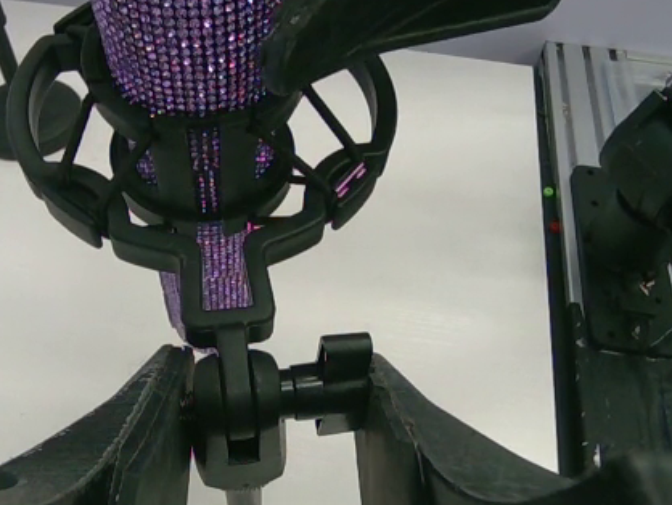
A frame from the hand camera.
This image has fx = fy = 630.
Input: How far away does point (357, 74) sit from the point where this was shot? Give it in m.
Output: About 0.182 m
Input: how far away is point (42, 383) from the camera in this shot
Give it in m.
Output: About 0.438 m
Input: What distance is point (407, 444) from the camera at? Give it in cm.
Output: About 8.8 cm
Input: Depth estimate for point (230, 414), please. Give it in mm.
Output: About 114 mm
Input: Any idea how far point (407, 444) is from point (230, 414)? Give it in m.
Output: About 0.039 m
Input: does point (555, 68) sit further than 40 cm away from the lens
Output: Yes
